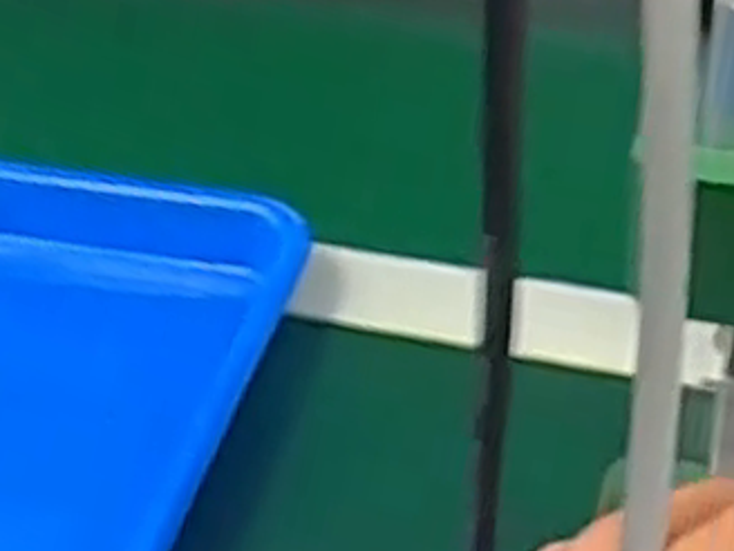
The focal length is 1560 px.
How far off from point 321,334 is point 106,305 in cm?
8.4

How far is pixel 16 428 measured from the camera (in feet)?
1.798

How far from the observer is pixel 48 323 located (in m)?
0.586

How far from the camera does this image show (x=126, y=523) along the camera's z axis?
49.5 cm

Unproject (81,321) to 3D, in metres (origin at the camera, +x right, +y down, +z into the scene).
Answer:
(-0.108, 0.017, 0.584)

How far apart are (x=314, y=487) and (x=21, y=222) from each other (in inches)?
7.60

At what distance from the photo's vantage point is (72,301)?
0.596m

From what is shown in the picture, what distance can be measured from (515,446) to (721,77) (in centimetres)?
22.5

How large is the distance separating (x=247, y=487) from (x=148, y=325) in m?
0.081

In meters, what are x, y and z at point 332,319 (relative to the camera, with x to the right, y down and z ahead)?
(-0.013, 0.016, 0.578)

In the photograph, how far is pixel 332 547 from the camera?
20.90 inches

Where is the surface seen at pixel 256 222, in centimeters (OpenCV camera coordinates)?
(-4.2, -2.0, 59.6)

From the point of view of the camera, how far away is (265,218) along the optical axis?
59.8 centimetres

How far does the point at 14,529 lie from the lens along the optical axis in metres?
0.518

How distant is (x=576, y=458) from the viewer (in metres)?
0.472

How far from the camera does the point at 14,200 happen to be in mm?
651
